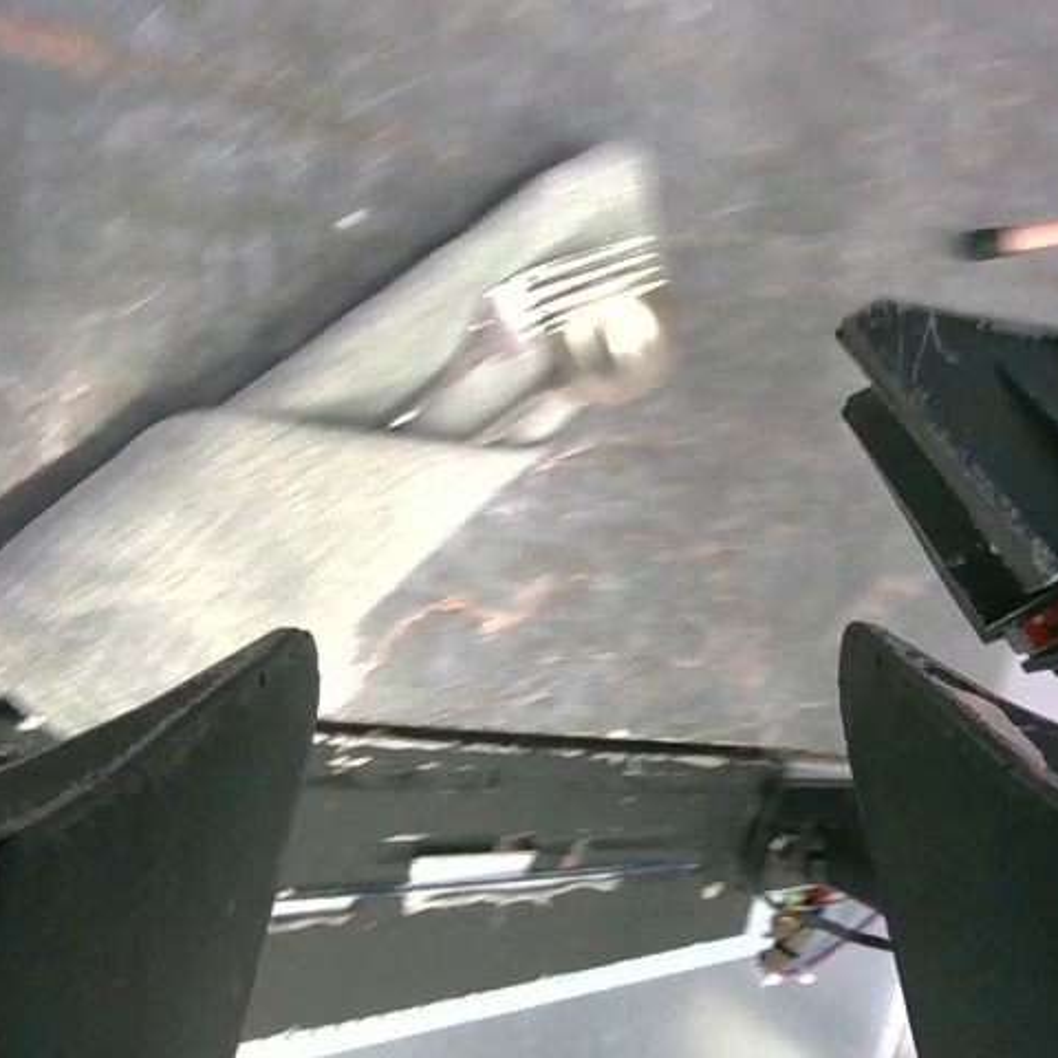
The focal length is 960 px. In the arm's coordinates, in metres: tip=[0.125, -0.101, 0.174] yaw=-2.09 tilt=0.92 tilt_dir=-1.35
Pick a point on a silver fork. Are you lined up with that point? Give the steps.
Silver fork: at (534, 303)
Spot straight below the gripper: (180, 475)
Gap right in the image ≈ 0.130 m
Gap up in the image ≈ 0.036 m
Image right, in the arm's axes = (cos(yaw), sin(yaw)) = (cos(-2.09), sin(-2.09)) = (-0.496, -0.868)
Image up, in the arm's axes = (-sin(yaw), cos(yaw)) = (0.868, -0.496)
Move = gap right × image right + gap up × image up = 0.130 × (-0.496, -0.868) + 0.036 × (0.868, -0.496) = (-0.033, -0.131) m
New position = tip + move = (0.125, -0.101) + (-0.033, -0.131) = (0.092, -0.232) m
Length of the move = √((-0.033)² + (-0.131)²) = 0.135 m
Lined up (within 0.02 m)? 0.135 ≥ 0.02, so no
